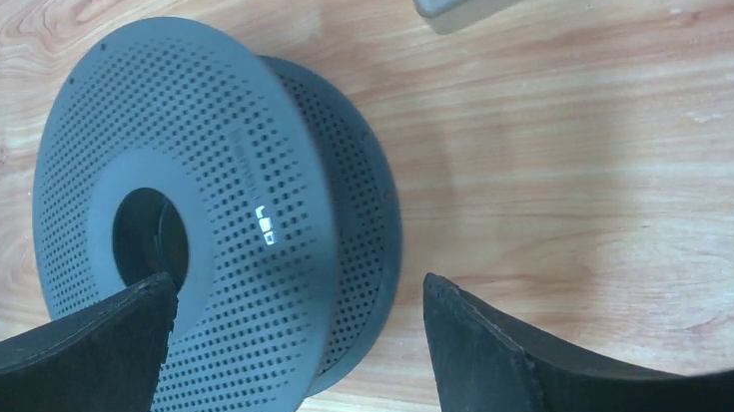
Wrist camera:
Prompt: Is the dark grey perforated spool at (176, 126) still farther away than 1 inch along the line the tool tip is pointing? Write 1 for yes and 0 for no.
Response: 1

Prompt: can u tell if the dark grey perforated spool at (176, 126) is left or right of gripper
Response: I'd say left.

